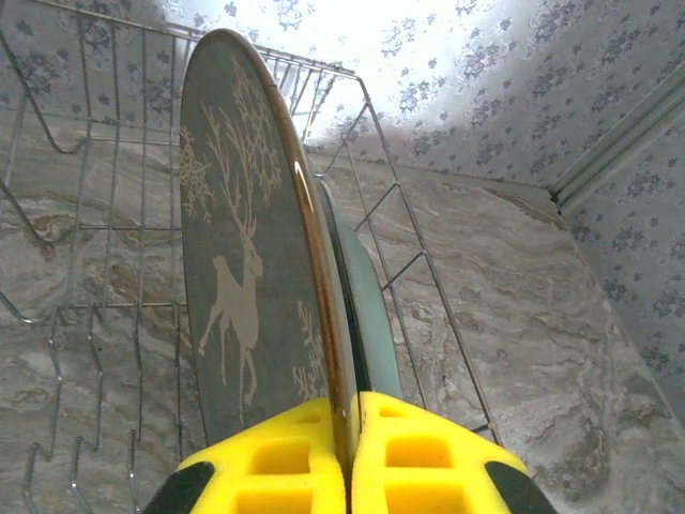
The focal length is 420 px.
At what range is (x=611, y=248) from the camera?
681mm

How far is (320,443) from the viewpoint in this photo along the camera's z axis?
0.070 meters

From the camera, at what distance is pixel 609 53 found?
0.527m

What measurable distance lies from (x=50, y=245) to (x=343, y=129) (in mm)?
354

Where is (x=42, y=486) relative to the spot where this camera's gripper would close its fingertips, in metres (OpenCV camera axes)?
(-0.198, 0.114, 0.177)

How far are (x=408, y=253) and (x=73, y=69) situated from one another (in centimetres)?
40.6

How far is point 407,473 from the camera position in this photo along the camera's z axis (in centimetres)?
6.0

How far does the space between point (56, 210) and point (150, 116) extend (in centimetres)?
15.8

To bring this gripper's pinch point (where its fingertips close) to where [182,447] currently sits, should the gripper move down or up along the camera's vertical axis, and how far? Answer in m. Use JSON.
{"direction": "down", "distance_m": 0.106}

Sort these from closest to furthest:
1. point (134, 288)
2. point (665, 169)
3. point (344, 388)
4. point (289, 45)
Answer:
1. point (344, 388)
2. point (134, 288)
3. point (289, 45)
4. point (665, 169)

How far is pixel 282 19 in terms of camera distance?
0.415 meters

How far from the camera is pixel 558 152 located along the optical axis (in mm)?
673

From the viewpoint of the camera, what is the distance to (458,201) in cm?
60.2

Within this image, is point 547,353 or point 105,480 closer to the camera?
point 105,480

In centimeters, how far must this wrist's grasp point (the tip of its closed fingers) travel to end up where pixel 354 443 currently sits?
2.5

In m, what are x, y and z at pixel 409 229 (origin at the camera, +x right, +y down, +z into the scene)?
(0.083, -0.035, 0.532)

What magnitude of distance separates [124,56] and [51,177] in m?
0.139

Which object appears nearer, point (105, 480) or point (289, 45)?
point (105, 480)

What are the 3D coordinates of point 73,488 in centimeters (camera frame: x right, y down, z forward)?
(-17.8, 15.2, 27.3)

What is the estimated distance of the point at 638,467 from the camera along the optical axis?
1.489 feet

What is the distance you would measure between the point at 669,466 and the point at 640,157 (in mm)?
438

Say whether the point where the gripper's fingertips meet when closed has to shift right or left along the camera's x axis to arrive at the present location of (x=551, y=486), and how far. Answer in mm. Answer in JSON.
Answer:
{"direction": "right", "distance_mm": 201}

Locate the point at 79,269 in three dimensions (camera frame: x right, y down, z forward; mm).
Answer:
(-227, 10, 356)

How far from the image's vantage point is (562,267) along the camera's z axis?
607 millimetres

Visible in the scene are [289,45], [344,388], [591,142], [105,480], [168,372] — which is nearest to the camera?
[344,388]

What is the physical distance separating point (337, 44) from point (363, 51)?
0.103 feet
